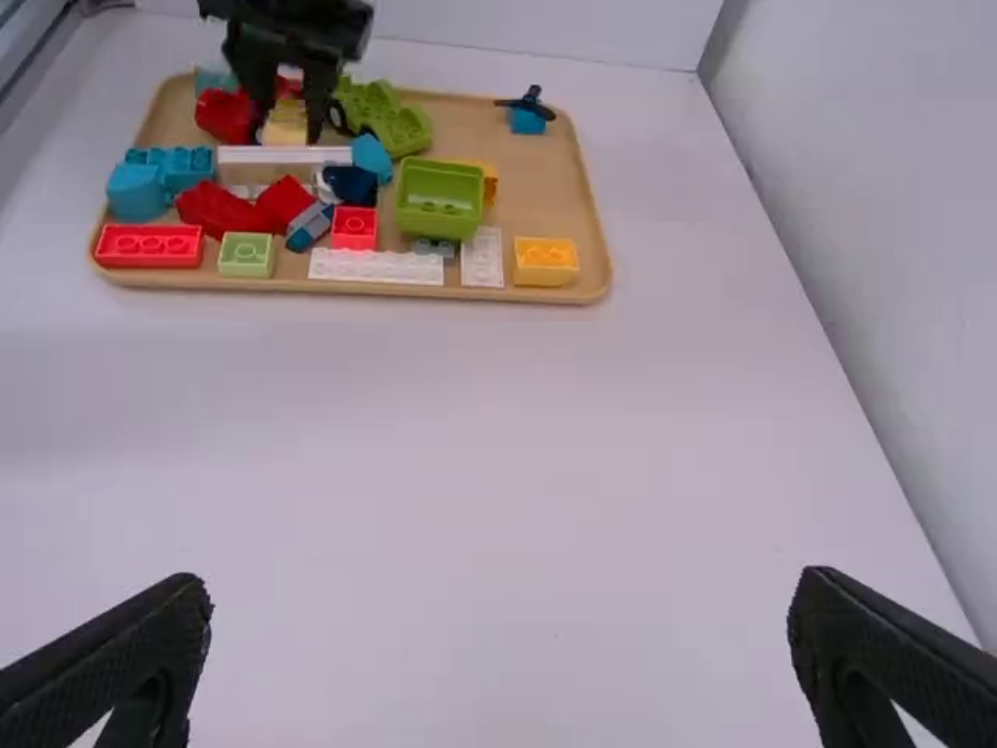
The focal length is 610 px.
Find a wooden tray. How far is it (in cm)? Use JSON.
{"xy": [546, 194], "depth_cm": 54.4}
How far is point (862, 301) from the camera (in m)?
0.49
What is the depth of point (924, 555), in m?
0.39
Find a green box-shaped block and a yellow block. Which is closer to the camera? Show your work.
Green box-shaped block: pixel (246, 256), depth ≈ 41.7 cm
Yellow block: pixel (546, 261), depth ≈ 46.3 cm
Compare the depths: 41.7 < 46.3
Closer to the camera: green box-shaped block
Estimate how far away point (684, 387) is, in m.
0.44
